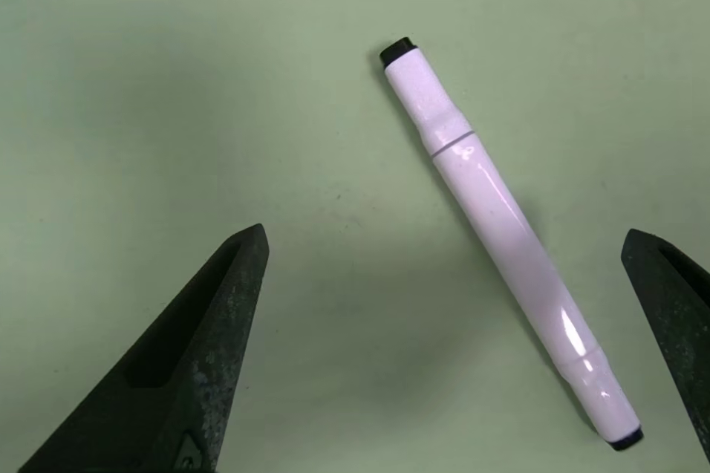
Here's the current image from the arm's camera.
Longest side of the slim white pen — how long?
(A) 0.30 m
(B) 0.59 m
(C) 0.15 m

C

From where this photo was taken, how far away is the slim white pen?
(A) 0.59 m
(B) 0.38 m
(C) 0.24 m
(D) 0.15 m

D

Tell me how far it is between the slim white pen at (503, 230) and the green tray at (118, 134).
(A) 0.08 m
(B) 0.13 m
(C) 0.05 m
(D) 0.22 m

B

